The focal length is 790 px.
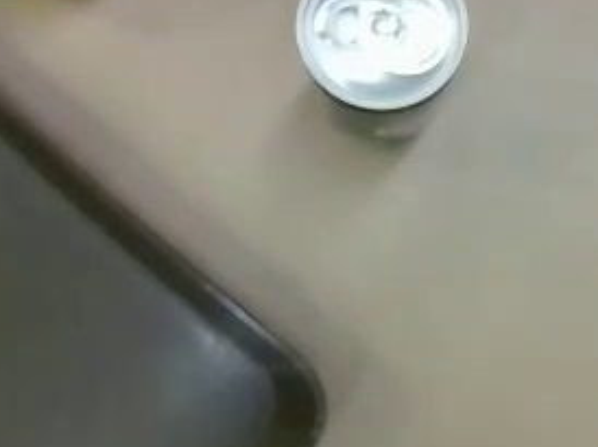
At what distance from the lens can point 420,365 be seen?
13.59 inches

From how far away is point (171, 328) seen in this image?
13.16 inches

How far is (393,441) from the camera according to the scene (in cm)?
34.4

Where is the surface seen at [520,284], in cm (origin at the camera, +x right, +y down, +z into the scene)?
(9.9, 2.7, 34.3)

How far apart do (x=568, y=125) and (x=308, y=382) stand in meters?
0.162

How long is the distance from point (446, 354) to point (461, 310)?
2.1 cm

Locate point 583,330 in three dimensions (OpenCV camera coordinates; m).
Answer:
(0.128, 0.049, 0.341)

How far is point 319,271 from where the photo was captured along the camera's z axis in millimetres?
346

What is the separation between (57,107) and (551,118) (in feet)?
0.724

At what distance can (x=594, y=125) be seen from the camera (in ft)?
1.115

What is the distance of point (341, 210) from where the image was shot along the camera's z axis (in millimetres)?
346

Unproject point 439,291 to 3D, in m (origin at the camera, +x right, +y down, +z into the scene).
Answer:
(0.062, 0.030, 0.345)

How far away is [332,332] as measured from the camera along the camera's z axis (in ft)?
1.130

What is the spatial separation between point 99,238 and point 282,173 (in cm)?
8.5

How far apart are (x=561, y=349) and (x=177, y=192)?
0.609 ft

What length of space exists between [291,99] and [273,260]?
71 millimetres

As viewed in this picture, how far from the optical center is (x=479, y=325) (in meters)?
0.344

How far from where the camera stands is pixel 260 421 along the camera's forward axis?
0.332m
